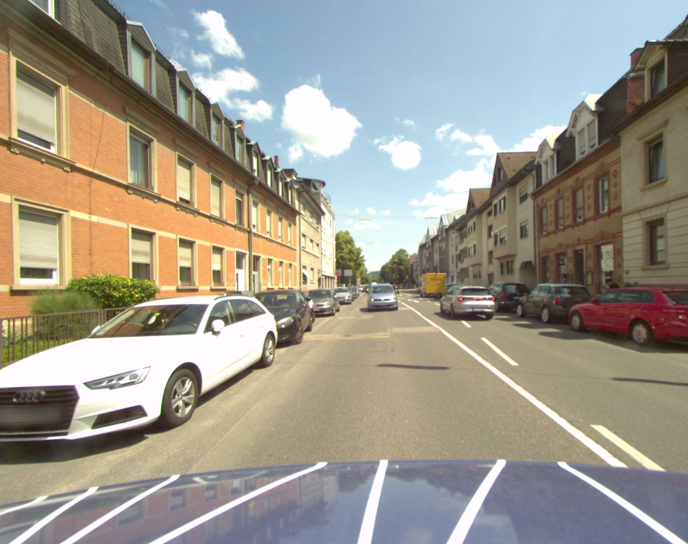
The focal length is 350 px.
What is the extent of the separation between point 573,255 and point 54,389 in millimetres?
21659

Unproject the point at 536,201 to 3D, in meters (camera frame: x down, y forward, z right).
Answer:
(-4.86, 22.95, 13.52)

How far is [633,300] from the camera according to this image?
8.20 meters

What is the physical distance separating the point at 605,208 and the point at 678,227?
5.27 meters

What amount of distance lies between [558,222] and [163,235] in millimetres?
21066

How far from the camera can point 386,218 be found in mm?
37082

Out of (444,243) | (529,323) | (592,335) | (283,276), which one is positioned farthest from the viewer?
(444,243)

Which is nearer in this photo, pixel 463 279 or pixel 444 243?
pixel 463 279

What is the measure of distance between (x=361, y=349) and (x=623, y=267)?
1327 cm

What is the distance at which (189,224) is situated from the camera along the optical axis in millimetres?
15253

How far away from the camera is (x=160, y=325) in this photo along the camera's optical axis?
518 cm

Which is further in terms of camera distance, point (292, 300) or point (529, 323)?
point (529, 323)

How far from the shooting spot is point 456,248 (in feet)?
178

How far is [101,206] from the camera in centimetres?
1110

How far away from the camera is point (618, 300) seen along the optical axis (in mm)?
8323

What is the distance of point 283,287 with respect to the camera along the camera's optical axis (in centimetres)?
2683

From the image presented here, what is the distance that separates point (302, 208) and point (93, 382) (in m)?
29.9

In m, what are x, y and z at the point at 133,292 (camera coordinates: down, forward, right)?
(0.56, 9.81, -5.40)

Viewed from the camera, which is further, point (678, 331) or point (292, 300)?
point (292, 300)

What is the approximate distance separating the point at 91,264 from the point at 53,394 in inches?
330

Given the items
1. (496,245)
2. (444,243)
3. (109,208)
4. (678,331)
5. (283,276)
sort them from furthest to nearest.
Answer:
(444,243)
(496,245)
(283,276)
(109,208)
(678,331)

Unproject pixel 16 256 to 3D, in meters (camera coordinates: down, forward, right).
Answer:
(-0.32, 8.89, -7.33)

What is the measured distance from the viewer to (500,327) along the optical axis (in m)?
12.2
